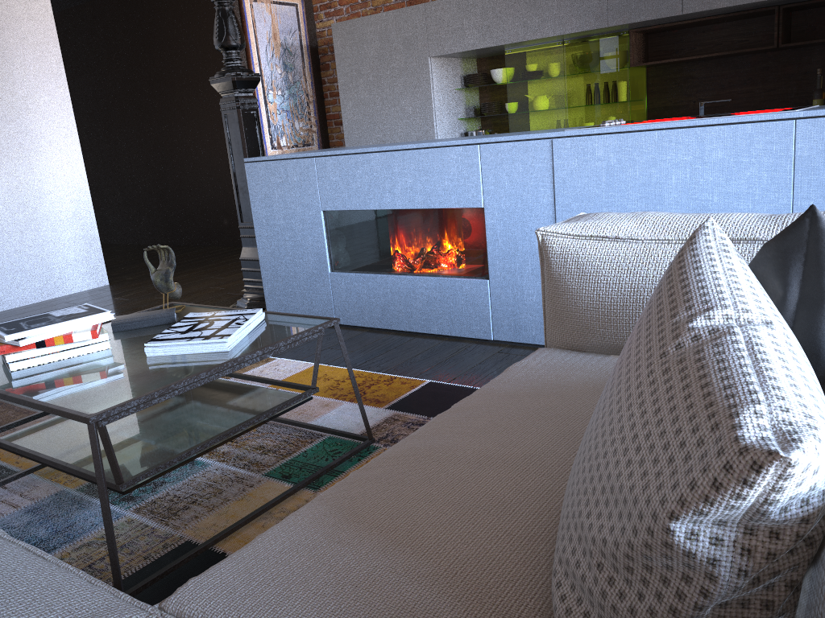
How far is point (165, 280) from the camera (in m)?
2.244
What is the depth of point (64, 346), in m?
1.926
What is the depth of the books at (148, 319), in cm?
217.9
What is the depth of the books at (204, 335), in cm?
194.8
